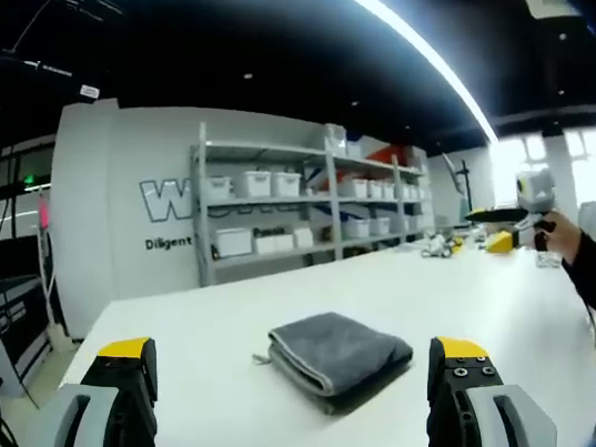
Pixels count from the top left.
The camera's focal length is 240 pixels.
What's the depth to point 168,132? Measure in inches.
91.8
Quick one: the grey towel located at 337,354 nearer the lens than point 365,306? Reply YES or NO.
YES
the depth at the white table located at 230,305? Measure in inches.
26.2
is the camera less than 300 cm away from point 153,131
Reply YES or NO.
YES
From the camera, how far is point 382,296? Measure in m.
0.631
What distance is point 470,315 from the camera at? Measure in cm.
39.0
